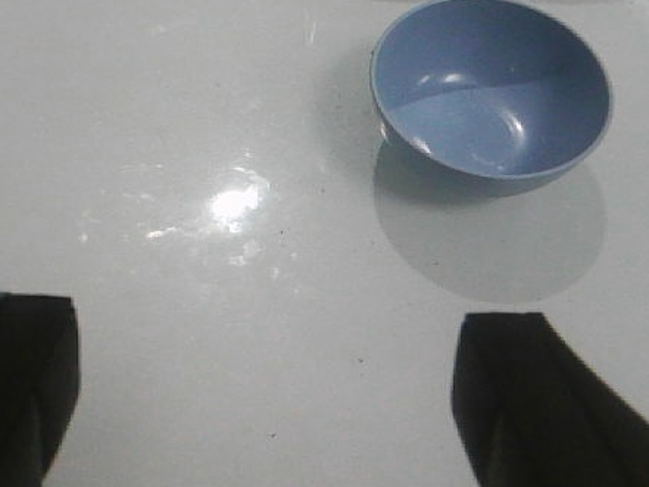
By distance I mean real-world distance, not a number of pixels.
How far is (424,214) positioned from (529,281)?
68 mm

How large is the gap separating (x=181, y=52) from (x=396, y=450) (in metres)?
0.288

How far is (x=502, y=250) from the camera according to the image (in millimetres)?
420

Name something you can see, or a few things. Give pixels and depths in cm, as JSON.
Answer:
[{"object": "blue bowl", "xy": [490, 91], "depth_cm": 46.6}]

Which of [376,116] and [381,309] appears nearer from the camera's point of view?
[381,309]

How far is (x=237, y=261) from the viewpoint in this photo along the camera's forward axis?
406mm

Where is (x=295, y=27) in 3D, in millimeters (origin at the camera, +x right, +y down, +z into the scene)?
(-20, -151, 494)

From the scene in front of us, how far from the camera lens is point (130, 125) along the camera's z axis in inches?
17.55

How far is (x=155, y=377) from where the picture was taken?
0.372m

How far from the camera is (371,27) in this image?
1.633 feet

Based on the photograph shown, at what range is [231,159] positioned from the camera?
438 mm

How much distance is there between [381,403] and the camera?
375mm

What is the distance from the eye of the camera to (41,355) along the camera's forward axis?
94 mm

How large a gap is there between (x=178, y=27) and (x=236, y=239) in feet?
0.569

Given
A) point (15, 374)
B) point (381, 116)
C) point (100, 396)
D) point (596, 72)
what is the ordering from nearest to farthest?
1. point (15, 374)
2. point (100, 396)
3. point (381, 116)
4. point (596, 72)

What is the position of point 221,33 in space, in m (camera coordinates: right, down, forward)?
(-0.071, -0.145, 0.487)

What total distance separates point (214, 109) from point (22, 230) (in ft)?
0.452
